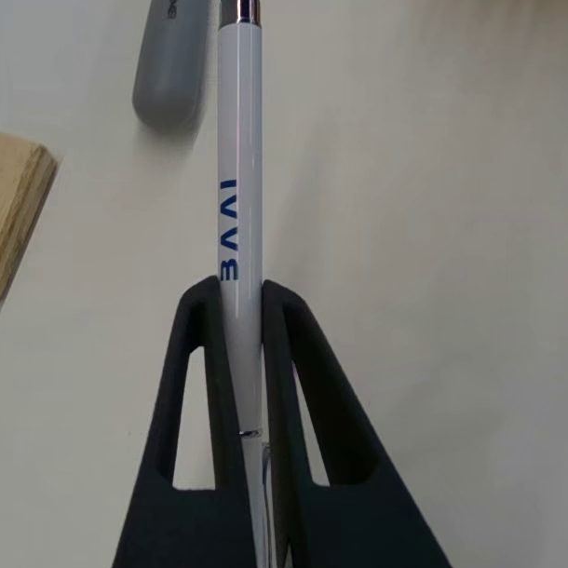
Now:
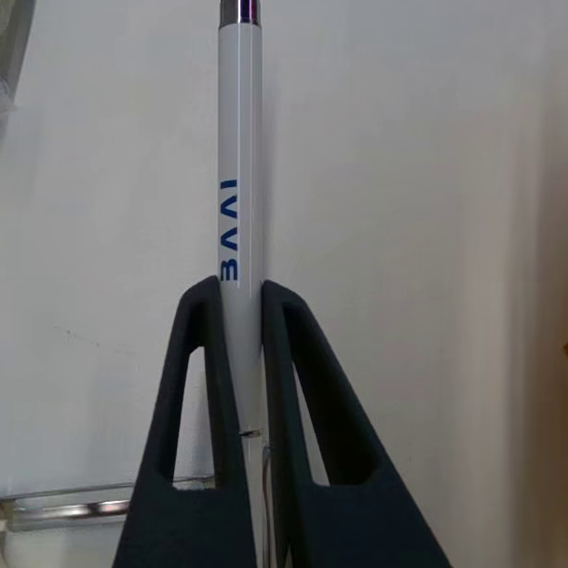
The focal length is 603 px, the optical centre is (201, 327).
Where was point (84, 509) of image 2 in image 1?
out of view
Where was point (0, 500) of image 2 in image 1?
out of view
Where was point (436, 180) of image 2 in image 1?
out of view
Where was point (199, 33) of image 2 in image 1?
out of view
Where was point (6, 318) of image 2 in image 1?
out of view
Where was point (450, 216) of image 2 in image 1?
out of view
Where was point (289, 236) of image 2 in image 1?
out of view
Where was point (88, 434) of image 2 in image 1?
out of view
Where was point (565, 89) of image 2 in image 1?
out of view
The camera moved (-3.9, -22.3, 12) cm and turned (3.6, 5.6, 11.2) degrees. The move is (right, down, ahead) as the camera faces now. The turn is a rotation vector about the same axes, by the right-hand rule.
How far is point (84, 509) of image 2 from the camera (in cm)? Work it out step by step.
Same point in image 1: out of view, so can't triangulate
Depth by eye ≈ 14.7 cm
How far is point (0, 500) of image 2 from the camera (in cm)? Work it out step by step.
Same point in image 1: out of view, so can't triangulate
Depth by eye ≈ 15.0 cm
